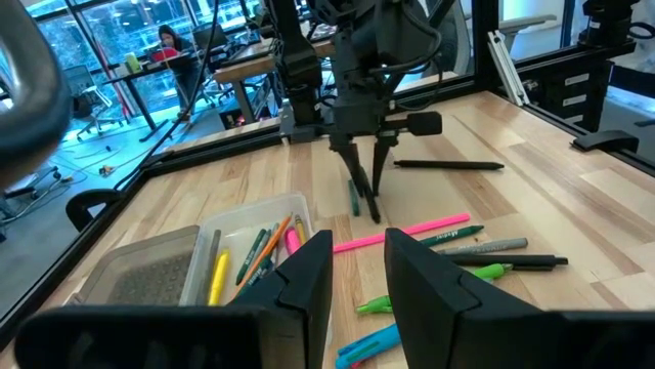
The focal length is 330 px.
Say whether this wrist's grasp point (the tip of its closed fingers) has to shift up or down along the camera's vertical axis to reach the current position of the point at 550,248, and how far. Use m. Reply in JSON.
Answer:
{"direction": "down", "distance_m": 0.036}

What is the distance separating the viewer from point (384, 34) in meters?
0.322

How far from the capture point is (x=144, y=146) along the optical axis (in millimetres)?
3608

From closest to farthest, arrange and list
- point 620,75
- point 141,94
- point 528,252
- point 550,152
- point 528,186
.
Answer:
1. point 528,252
2. point 528,186
3. point 550,152
4. point 620,75
5. point 141,94

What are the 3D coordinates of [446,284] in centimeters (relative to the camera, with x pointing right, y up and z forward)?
(2.4, -2.0, 6.8)

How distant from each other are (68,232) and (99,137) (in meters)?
2.112

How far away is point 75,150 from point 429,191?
5.044m

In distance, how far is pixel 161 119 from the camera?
13.010ft

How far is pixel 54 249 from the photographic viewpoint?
7.623 ft

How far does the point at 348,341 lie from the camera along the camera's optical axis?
0.270 m

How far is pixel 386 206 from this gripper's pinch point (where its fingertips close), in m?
0.310

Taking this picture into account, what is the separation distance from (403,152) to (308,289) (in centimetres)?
48.1

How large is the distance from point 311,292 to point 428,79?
0.774 meters

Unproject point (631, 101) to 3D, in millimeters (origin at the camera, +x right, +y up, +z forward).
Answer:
(1894, 541, 2056)

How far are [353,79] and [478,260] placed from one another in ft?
0.766

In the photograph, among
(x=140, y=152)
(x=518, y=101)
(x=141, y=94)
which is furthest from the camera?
(x=141, y=94)

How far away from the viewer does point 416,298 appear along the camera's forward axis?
7.6 cm

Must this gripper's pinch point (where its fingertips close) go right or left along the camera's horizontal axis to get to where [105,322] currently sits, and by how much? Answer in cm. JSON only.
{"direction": "left", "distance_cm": 3.4}

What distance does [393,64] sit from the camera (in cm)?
33.1

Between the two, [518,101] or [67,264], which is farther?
[518,101]

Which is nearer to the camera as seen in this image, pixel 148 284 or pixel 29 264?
pixel 148 284

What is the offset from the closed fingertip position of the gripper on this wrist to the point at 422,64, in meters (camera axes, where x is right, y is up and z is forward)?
(0.081, 0.141, 0.216)

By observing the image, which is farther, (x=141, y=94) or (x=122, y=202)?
(x=141, y=94)

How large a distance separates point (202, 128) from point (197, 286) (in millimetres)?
3347

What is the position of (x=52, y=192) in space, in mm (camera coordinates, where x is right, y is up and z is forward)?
(-2866, -39, 3393)

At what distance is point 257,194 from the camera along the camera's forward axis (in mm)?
526

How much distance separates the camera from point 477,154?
0.466 meters
